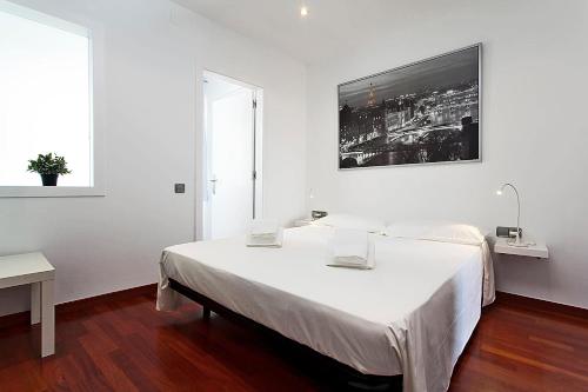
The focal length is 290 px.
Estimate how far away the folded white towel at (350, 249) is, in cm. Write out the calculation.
Edge pixels: (329, 249), (374, 249)
Real size: about 27.5 cm
Size in pixels = 374 - 329 = 45 px
Distance from the camera = focal length * real size / size in pixels = 290 * 27.5 / 45 = 177.2 cm
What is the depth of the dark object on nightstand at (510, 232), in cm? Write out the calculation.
Edge pixels: (495, 231), (522, 233)
Real size: about 24.0 cm
Size in pixels = sqrt((522 - 495)^2 + (233 - 231)^2) = 27 px
Distance from the camera = focal length * real size / size in pixels = 290 * 24.0 / 27 = 257.8 cm
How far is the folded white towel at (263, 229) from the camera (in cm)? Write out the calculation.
Edge pixels: (248, 228), (279, 228)
Real size: about 24.7 cm
Size in pixels = 279 - 248 = 31 px
Distance from the camera = focal length * real size / size in pixels = 290 * 24.7 / 31 = 231.1 cm
